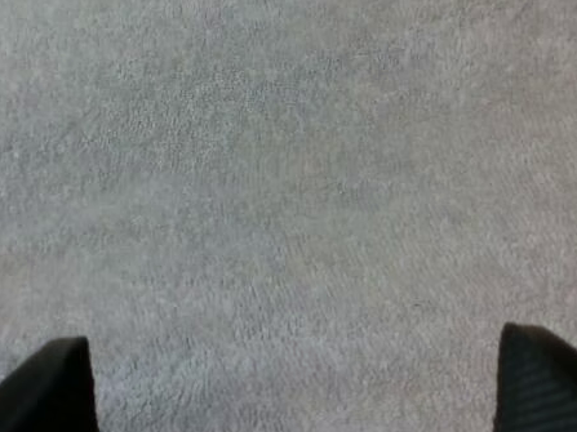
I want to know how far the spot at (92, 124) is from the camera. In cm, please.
About 33.7cm from the camera.
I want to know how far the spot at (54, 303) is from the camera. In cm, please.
About 29.4cm from the camera.
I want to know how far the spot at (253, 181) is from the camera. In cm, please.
About 30.8cm from the camera.
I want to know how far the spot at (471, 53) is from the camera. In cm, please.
About 32.2cm from the camera.
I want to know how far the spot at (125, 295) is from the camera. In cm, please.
About 29.1cm from the camera.
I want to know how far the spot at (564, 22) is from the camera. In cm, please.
About 32.3cm from the camera.
